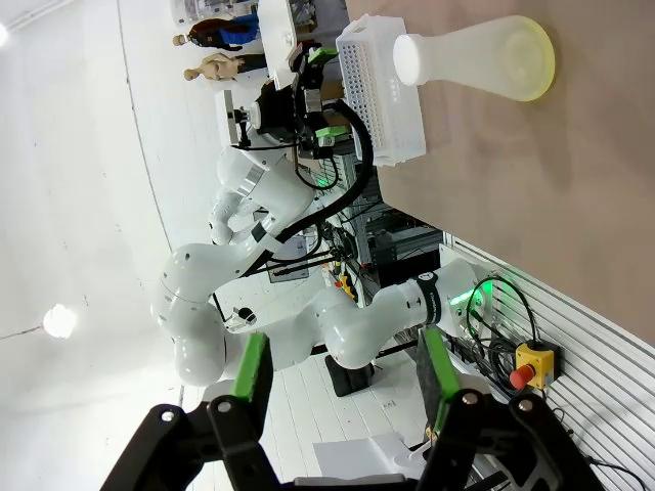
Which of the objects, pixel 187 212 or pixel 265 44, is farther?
pixel 187 212

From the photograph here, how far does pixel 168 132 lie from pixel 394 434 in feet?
13.143

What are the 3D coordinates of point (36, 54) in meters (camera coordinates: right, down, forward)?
(-3.572, -2.398, 3.000)

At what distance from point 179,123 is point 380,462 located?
13.440 feet

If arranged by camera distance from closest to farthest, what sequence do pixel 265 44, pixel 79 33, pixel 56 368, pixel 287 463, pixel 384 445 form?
pixel 384 445
pixel 265 44
pixel 287 463
pixel 79 33
pixel 56 368

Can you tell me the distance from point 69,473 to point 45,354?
236.9 centimetres

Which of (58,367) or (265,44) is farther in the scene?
(58,367)

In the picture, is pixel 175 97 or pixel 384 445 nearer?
pixel 384 445

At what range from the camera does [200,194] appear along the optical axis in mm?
4295

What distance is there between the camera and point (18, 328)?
373.4 centimetres

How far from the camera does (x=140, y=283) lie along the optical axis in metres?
4.302

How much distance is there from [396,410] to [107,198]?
3907mm

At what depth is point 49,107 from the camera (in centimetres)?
328.4

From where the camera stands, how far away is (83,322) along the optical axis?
4128 millimetres

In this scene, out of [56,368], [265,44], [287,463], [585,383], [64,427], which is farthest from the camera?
[56,368]

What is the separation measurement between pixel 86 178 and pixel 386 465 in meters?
4.343

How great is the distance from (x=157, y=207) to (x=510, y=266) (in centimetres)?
425.3

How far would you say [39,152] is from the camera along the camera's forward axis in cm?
338.4

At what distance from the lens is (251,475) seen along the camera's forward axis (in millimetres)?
85

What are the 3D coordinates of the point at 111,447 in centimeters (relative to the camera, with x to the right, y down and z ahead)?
(-206.0, 184.5, 272.0)

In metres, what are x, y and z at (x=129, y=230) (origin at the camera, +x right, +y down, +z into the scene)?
(-2.446, -0.256, 4.082)

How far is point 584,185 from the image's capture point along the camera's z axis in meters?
0.333

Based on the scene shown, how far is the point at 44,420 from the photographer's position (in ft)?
9.531
